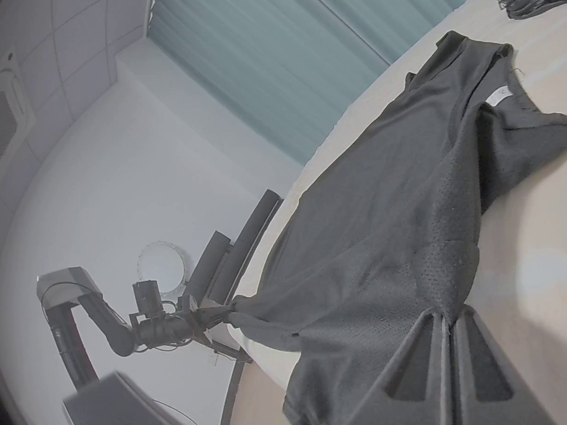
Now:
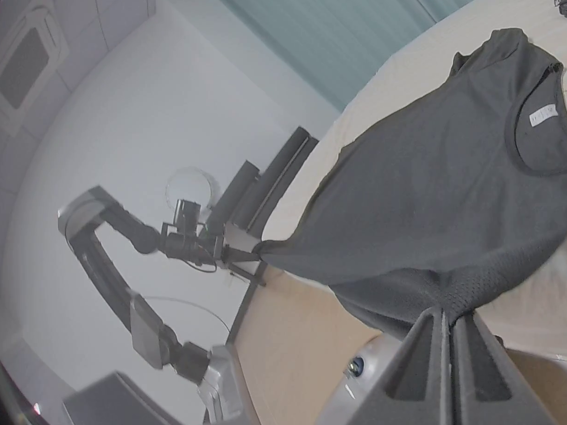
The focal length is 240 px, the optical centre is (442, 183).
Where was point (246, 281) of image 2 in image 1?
[232, 359]
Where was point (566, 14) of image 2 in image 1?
[515, 15]
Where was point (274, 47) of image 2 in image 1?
[234, 110]
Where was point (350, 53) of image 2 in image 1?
[310, 108]
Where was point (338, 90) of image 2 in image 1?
[302, 146]
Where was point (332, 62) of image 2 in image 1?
[293, 119]
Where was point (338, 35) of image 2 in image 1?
[296, 91]
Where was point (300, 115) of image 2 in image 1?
[267, 178]
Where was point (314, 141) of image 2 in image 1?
[282, 200]
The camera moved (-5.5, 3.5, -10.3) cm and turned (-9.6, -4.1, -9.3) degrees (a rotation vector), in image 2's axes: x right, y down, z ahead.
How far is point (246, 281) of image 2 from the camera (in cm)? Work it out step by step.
Match in image 1: (232, 359)
Lens distortion: too large to triangulate
Depth by eye ≈ 185.5 cm
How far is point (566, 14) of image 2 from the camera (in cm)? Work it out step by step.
Match in image 1: (515, 15)
Lens distortion: too large to triangulate
Depth by eye ≈ 35.1 cm
